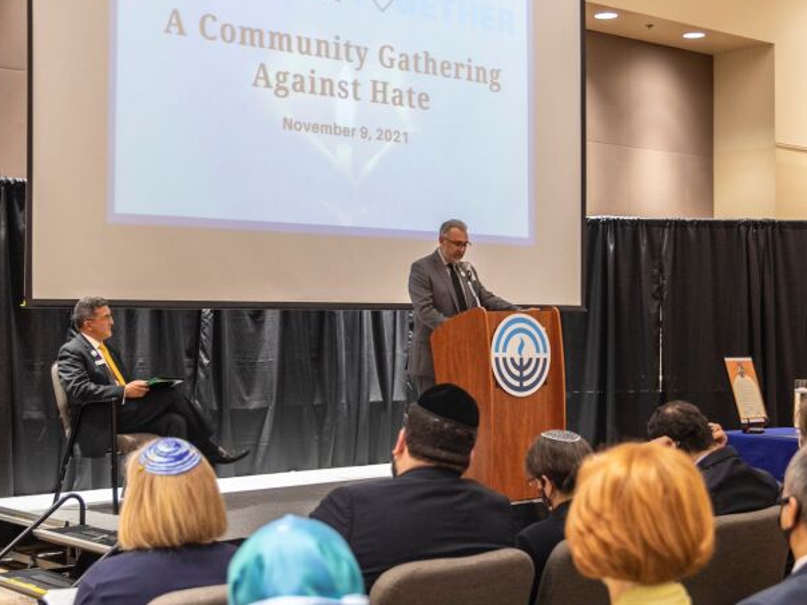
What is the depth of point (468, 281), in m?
5.828
